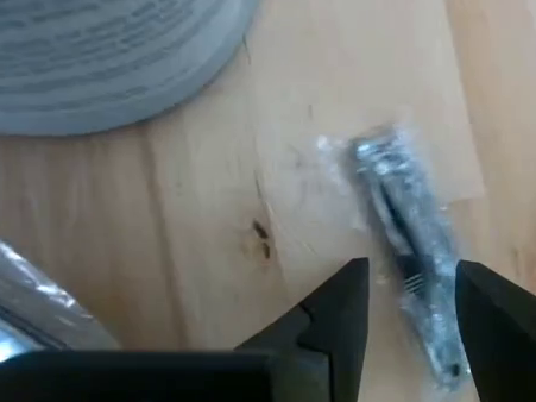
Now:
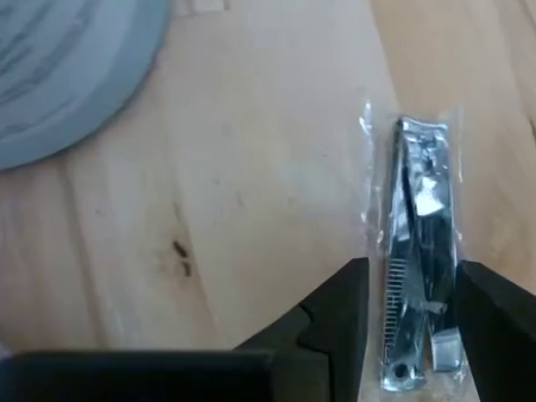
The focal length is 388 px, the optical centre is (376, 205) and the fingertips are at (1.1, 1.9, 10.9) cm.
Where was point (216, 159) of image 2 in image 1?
[298, 143]
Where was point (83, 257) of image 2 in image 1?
[162, 231]
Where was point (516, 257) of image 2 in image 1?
out of view
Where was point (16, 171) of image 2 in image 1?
[93, 136]
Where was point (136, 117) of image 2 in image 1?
[221, 92]
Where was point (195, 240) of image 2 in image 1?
[274, 222]
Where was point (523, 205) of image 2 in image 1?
out of view
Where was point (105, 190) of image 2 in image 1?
[186, 163]
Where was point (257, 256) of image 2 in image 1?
[334, 242]
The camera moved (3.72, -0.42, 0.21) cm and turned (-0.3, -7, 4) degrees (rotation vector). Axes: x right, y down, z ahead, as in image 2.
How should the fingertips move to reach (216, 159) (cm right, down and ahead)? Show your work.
Match in image 1: (298, 143)
Lens distortion: small
With the camera's turn undone = (298, 143) rotated by (0.3, 7, -4) degrees = (342, 146)
Disparity in x = 342 - 216 = 126 px
Pixels from centre = 342 - 376 = -34 px
Depth = (focal length · move right - pixels from centre · move ahead) / disparity = (388 · 3.72 - (-34) · 0.21) / 126 = (1443.36 - (-7.14)) / 126 = 1450.5 / 126 = 11.5 cm
Right of the camera = (x - centre x) · depth / focal length = (216 - 376) · 11.5 / 388 = -4.7 cm
Down from the camera = (y - centre y) · depth / focal length = (159 - 205) · 11.5 / 388 = -1.4 cm
From the fingertips = (right, down, depth) - fingertips = (-4.7, -1.4, 11.5) - (1.1, 1.9, 10.9) = (-5.8, -3.3, 0.6) cm
Would closing now pinch that exact spot? no
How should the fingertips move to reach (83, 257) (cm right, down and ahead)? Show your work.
Match in image 1: (162, 231)
Lens distortion: small
With the camera's turn undone = (162, 231) rotated by (0.3, 7, -4) degrees = (222, 240)
Disparity in x = 222 - 83 = 139 px
Pixels from centre = 222 - 376 = -154 px
Depth = (focal length · move right - pixels from centre · move ahead) / disparity = (388 · 3.72 - (-154) · 0.21) / 139 = (1443.36 - (-32.34)) / 139 = 1475.7 / 139 = 10.6 cm
Right of the camera = (x - centre x) · depth / focal length = (83 - 376) · 10.6 / 388 = -8.0 cm
Down from the camera = (y - centre y) · depth / focal length = (257 - 205) · 10.6 / 388 = 1.4 cm
From the fingertips = (right, down, depth) - fingertips = (-8.0, 1.4, 10.6) - (1.1, 1.9, 10.9) = (-9.1, -0.5, -0.3) cm
Would closing now pinch that exact spot? no
